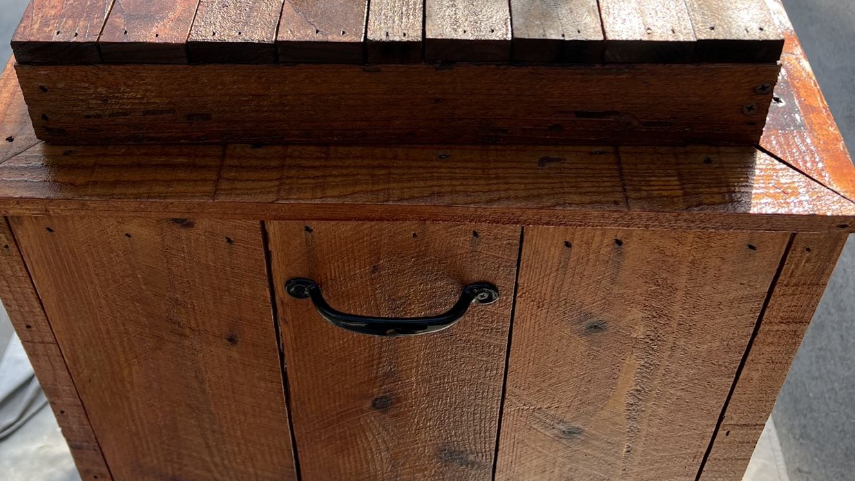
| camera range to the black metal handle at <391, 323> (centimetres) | 92.3 |
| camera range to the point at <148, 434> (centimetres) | 104.8 |
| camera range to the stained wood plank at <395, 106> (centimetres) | 91.8 |
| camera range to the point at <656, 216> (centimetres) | 88.3 |
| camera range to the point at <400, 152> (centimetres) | 93.1 |
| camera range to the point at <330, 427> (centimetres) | 102.9 |
